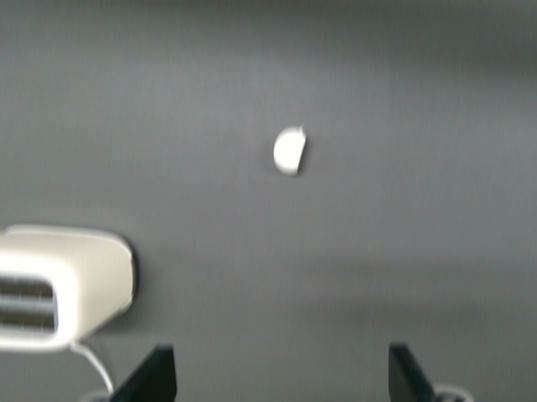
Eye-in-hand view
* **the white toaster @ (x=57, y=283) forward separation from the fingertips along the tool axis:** 0.28 meters
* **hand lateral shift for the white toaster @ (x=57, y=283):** 0.30 meters to the left
